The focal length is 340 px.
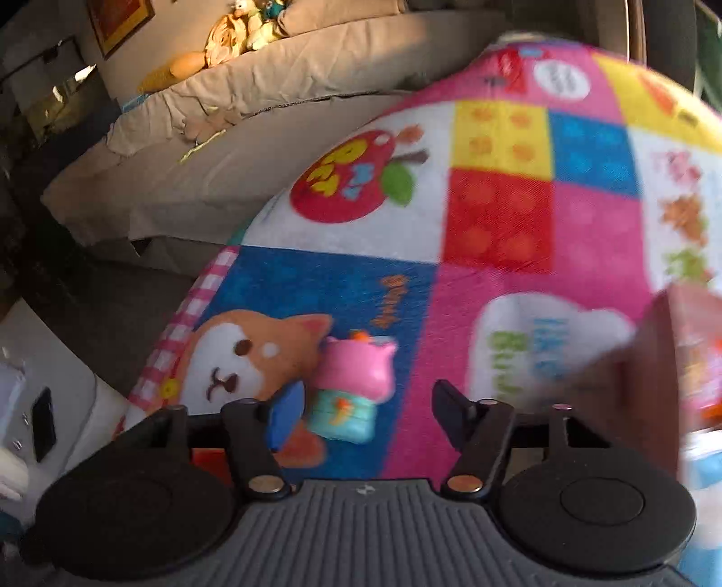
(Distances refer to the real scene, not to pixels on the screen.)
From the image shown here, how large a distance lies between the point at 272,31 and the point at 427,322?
1.28 m

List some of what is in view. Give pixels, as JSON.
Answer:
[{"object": "brown box", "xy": [667, 370]}]

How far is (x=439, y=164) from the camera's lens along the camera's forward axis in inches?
11.22

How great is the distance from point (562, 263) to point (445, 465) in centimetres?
18.8

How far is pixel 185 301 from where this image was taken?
1.006ft

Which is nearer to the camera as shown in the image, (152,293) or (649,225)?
(649,225)

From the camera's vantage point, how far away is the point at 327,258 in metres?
0.29

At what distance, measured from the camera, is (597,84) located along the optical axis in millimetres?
262

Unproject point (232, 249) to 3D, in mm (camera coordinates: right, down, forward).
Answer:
(-139, -60, 330)

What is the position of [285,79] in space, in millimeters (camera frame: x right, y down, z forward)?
(-291, -827, 999)

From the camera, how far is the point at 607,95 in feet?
0.83

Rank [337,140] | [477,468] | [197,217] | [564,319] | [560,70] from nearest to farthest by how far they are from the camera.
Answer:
[477,468], [564,319], [560,70], [337,140], [197,217]

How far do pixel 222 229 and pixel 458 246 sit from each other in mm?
709

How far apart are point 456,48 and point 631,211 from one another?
2.764ft

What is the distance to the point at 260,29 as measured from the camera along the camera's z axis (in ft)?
3.03

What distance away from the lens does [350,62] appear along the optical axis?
0.89 metres

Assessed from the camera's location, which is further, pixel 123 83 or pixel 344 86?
pixel 123 83

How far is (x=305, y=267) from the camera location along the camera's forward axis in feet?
0.97
